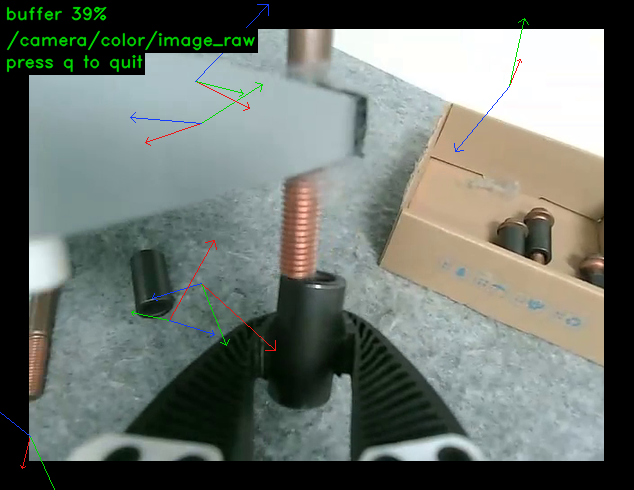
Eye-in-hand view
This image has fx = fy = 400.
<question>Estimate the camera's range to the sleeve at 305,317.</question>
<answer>109 millimetres from the camera.</answer>
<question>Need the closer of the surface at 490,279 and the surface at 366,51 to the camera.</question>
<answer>The surface at 490,279 is the nearer one.</answer>
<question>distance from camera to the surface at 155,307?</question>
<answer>210 millimetres from the camera.</answer>
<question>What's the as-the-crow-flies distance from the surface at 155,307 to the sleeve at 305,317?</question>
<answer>Roughly 131 millimetres.</answer>
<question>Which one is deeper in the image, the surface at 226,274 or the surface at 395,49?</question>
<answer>The surface at 395,49 sits farther back.</answer>
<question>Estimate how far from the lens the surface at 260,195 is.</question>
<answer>The depth is 294 millimetres.</answer>
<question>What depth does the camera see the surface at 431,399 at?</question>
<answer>It's 87 millimetres away.</answer>
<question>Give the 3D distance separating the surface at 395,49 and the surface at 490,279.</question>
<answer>324 millimetres</answer>
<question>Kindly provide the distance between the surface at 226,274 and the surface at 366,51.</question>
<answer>approx 353 millimetres</answer>
